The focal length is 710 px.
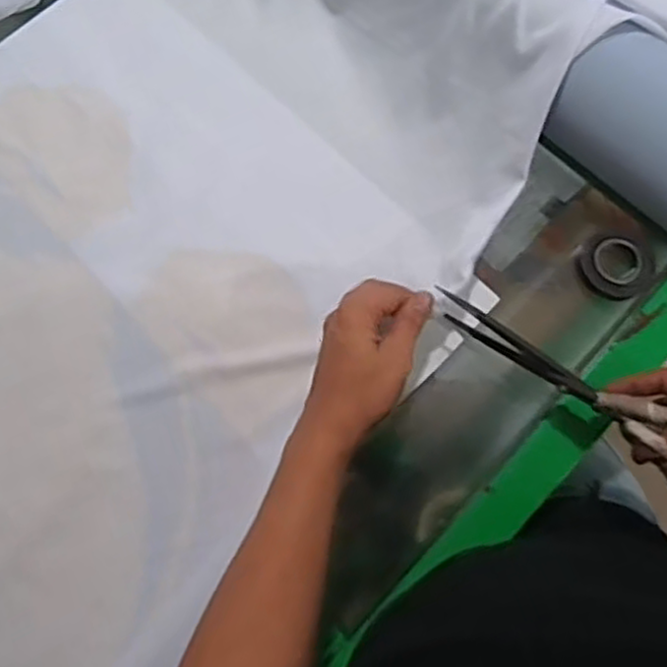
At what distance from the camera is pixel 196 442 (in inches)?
23.92

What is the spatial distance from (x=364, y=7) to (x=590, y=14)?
0.659ft

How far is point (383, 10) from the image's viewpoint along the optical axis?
611 mm

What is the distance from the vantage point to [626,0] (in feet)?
1.798

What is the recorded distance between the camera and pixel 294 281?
621 mm

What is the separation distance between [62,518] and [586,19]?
57.8 cm

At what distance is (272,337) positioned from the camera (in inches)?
24.00

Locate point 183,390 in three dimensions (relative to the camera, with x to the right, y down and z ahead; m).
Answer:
(-0.127, 0.042, 0.610)

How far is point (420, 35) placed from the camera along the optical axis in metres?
0.606

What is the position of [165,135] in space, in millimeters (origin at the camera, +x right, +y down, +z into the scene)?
(-160, -190, 642)

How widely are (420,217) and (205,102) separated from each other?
23.5 centimetres

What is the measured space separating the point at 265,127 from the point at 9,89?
0.847 feet

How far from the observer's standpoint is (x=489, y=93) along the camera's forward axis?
1.918 feet

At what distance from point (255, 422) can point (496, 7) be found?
397 millimetres

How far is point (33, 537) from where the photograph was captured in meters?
0.595

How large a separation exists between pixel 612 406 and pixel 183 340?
339mm

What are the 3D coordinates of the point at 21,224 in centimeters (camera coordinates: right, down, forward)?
(-28.6, -10.2, 62.5)

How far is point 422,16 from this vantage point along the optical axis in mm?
596
